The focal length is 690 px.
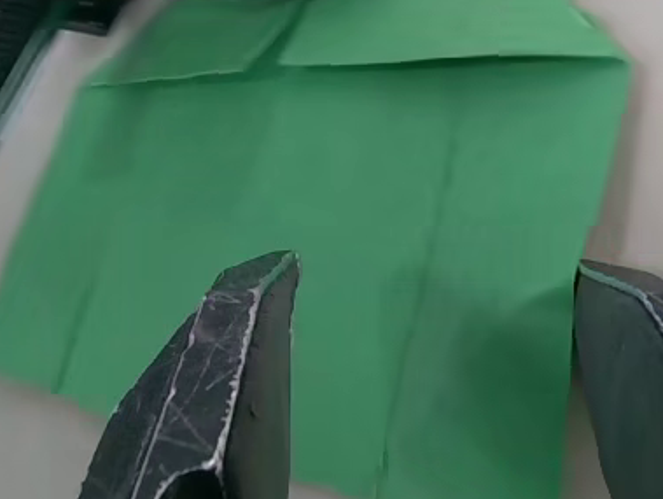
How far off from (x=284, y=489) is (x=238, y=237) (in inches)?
2.70

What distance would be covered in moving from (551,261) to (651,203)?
2.1 cm

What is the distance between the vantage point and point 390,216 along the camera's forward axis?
12.2 cm

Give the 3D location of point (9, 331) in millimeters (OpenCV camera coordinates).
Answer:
(-87, 22, 195)

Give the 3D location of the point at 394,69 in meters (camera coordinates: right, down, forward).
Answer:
(0.013, -0.036, 0.135)

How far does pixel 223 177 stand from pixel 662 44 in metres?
0.096

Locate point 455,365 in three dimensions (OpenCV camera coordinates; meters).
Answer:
(0.020, 0.018, 0.109)

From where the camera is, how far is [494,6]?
4.91 inches

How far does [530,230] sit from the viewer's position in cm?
10.5

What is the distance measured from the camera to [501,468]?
0.331 ft

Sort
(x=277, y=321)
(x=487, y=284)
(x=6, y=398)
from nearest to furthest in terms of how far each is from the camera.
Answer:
(x=277, y=321) < (x=487, y=284) < (x=6, y=398)

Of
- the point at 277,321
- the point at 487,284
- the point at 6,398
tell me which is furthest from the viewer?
the point at 6,398

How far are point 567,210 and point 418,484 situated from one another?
4.9 centimetres

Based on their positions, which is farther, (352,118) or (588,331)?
(352,118)

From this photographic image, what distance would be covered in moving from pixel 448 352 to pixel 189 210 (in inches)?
2.81

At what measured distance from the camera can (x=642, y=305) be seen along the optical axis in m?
0.075

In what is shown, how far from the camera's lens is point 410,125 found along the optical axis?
0.432 feet

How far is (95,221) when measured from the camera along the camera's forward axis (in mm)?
186

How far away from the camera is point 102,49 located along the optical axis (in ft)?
0.663

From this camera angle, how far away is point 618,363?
0.266ft

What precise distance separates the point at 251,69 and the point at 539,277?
0.299 ft

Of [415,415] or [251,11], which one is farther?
[251,11]

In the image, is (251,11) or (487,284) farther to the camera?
(251,11)
